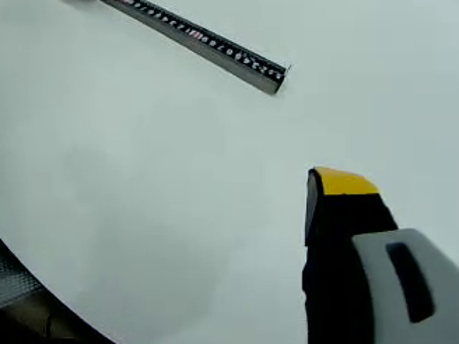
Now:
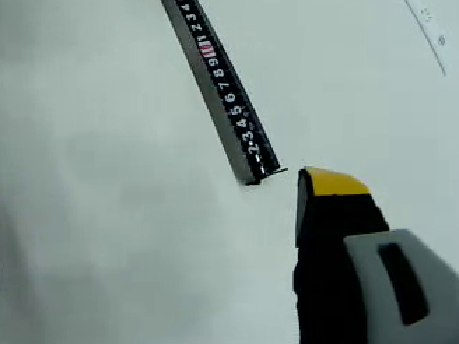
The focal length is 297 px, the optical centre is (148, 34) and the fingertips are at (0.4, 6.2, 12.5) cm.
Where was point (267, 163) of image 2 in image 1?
[279, 71]
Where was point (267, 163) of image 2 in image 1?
[279, 71]
